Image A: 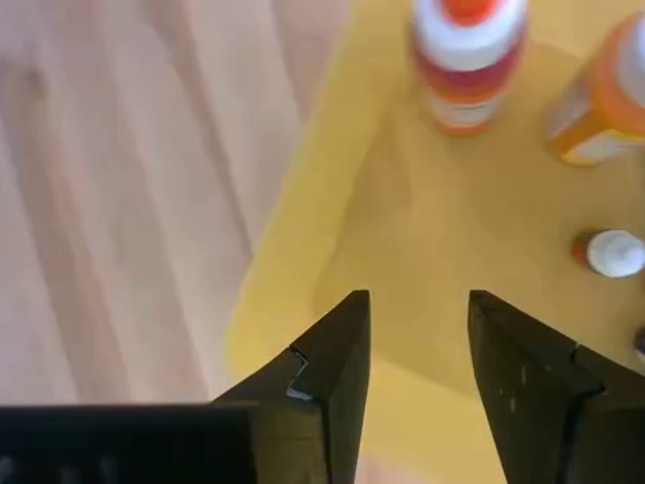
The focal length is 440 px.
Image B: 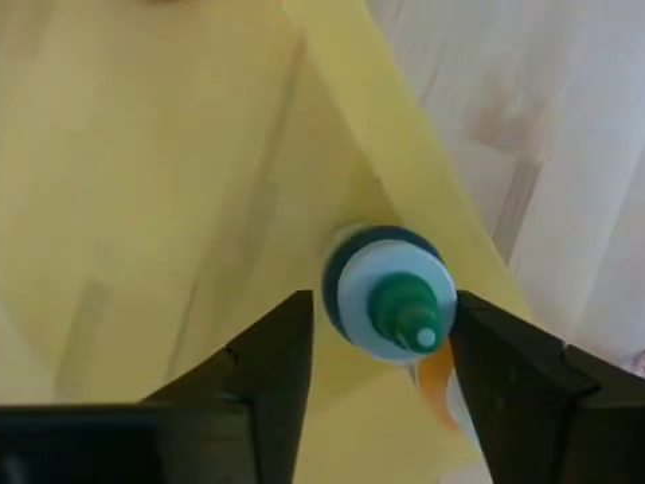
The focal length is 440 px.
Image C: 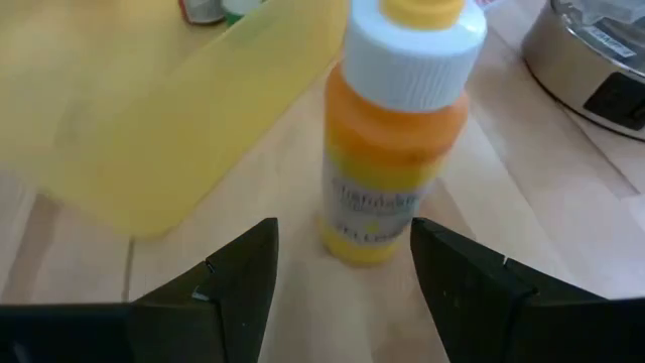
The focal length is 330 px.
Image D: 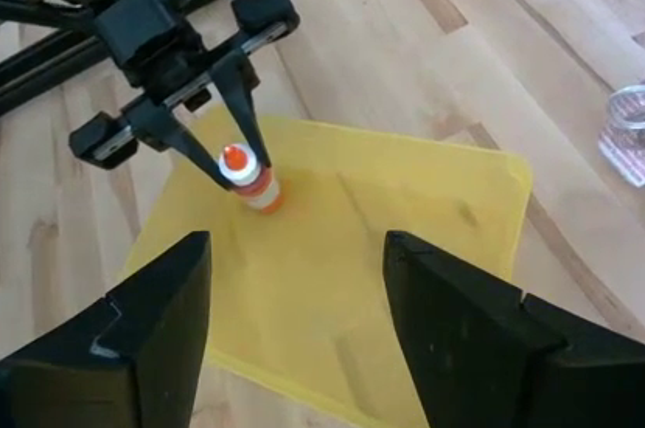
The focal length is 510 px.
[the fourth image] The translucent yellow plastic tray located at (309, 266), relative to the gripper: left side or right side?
right
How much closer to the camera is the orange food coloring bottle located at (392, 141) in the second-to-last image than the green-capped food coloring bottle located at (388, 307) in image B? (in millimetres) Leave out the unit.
23
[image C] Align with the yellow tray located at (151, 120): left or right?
left
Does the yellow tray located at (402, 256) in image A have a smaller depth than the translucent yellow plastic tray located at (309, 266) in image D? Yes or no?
Yes
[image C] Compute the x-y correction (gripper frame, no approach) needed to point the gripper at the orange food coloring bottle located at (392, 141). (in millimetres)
right 5; up 38
